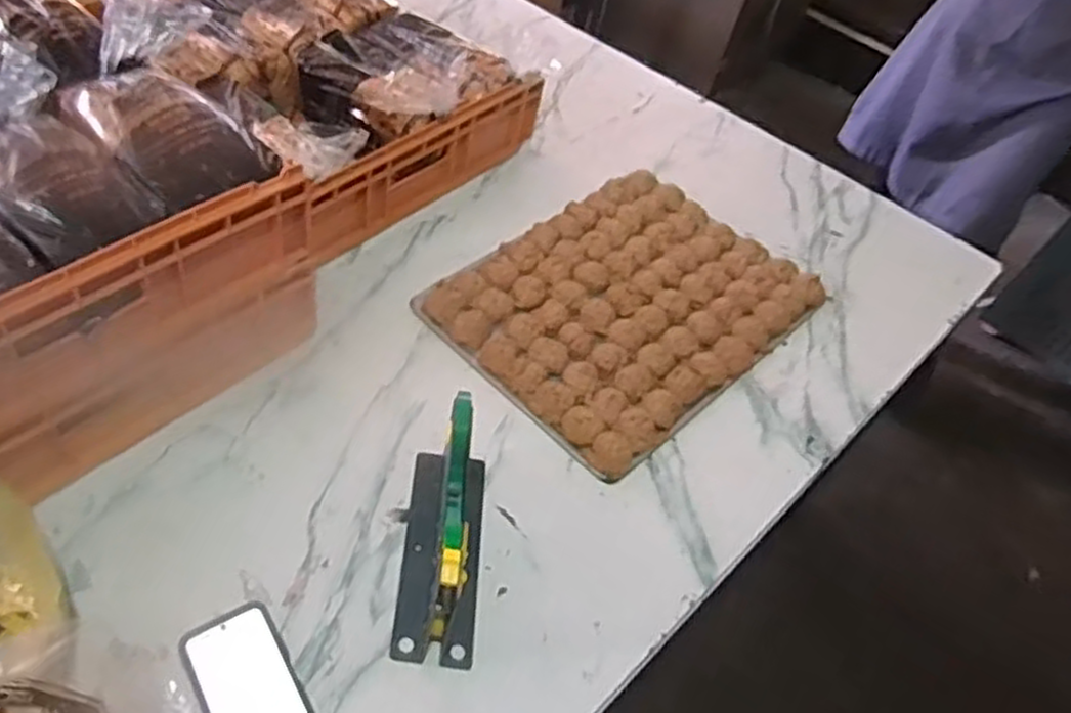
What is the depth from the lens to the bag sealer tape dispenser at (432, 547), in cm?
71.0
